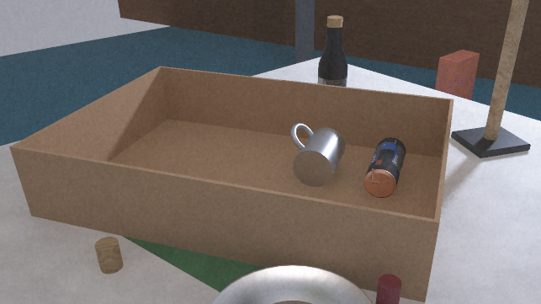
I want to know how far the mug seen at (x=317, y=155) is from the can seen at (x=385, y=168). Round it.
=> 11cm
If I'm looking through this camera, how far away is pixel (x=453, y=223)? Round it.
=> 73cm
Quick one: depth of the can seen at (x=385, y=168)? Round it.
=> 77cm
